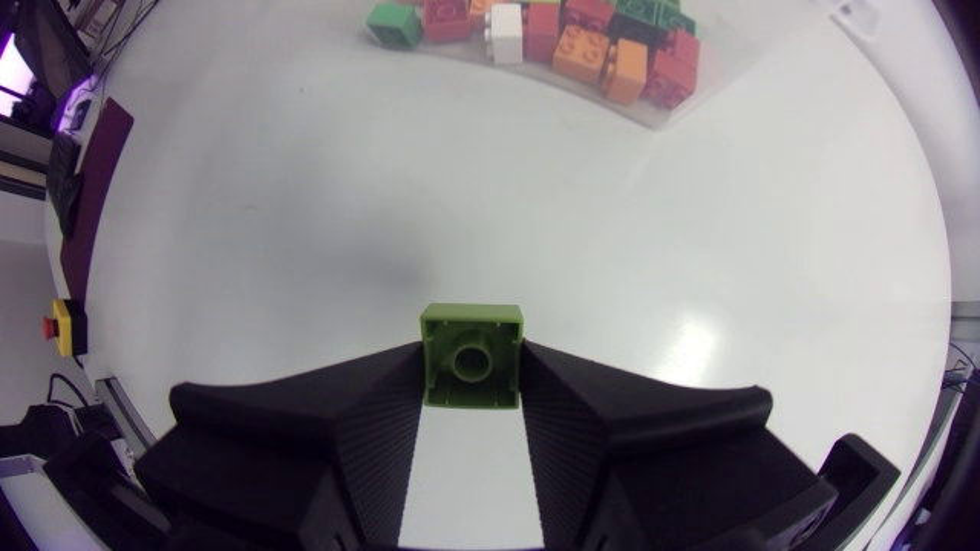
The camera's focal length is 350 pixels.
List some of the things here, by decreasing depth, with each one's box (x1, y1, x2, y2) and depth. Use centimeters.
1. red toy brick: [423, 0, 472, 43]; 17.3 cm
2. white toy brick: [484, 3, 524, 64]; 16.8 cm
3. orange toy brick: [602, 38, 648, 106]; 16.5 cm
4. orange toy brick: [551, 24, 609, 84]; 16.1 cm
5. red toy brick: [524, 3, 560, 64]; 15.6 cm
6. red toy brick: [642, 51, 697, 109]; 14.2 cm
7. red toy brick: [663, 28, 700, 67]; 11.3 cm

